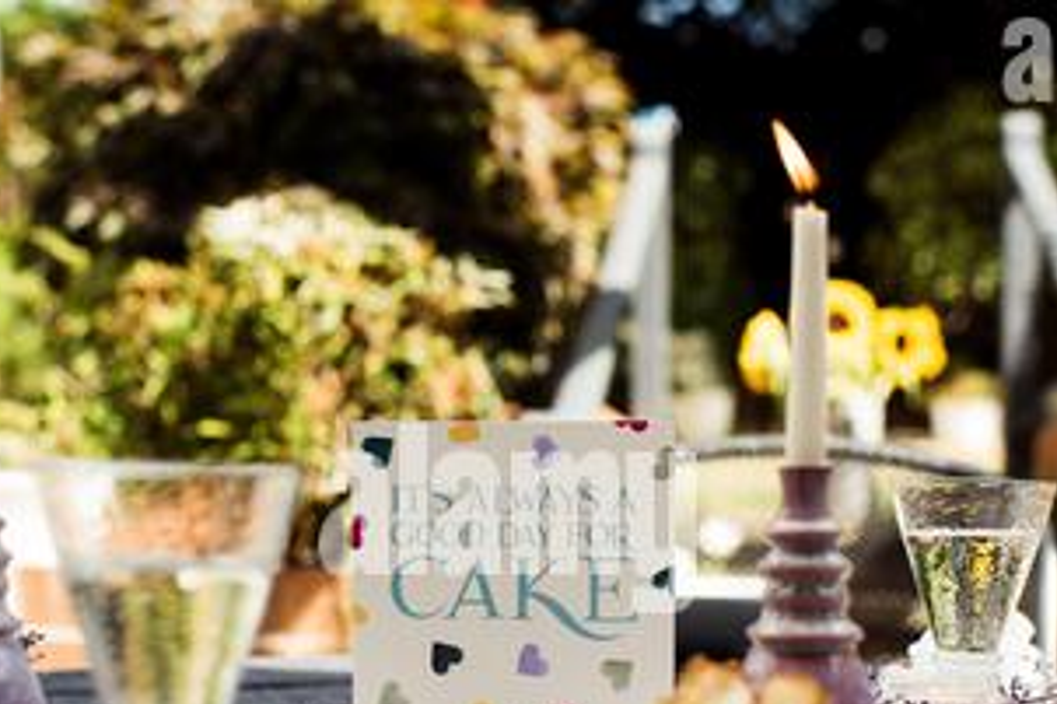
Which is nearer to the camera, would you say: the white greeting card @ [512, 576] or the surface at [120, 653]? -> the surface at [120, 653]
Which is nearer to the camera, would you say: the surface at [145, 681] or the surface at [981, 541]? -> the surface at [145, 681]
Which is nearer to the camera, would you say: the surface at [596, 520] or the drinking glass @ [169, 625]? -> the drinking glass @ [169, 625]
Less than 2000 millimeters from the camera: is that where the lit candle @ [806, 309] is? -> yep
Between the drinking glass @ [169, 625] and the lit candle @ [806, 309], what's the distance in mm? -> 306 millimeters
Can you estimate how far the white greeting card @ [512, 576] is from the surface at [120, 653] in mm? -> 290 millimeters
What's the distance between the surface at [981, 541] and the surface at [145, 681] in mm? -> 487 millimeters
